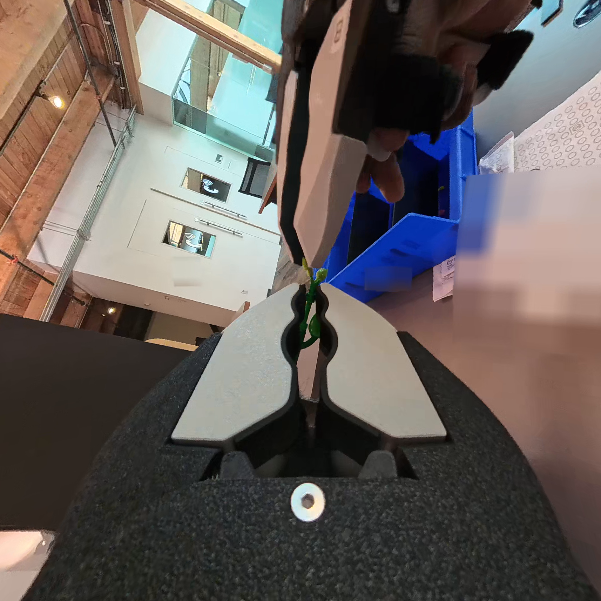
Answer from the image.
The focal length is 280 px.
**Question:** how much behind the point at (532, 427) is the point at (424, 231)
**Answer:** 8.1 centimetres.

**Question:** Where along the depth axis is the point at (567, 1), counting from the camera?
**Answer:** 30.6 centimetres.

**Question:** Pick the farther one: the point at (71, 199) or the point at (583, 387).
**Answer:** The point at (71, 199).

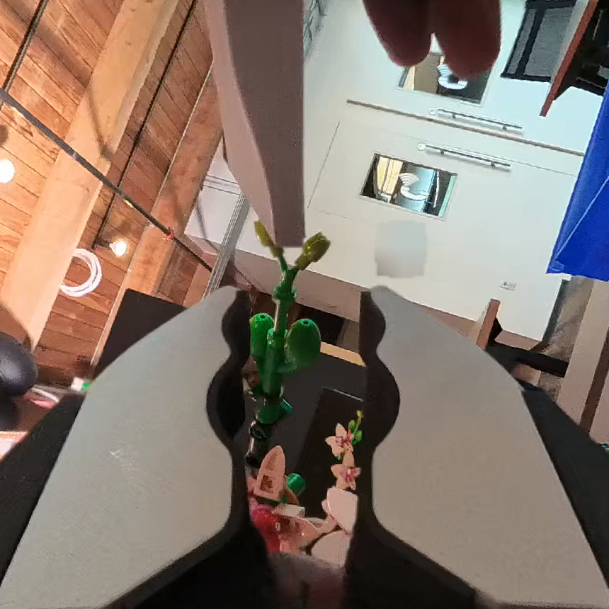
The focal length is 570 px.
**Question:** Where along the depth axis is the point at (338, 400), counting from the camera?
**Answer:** 51.9 centimetres.

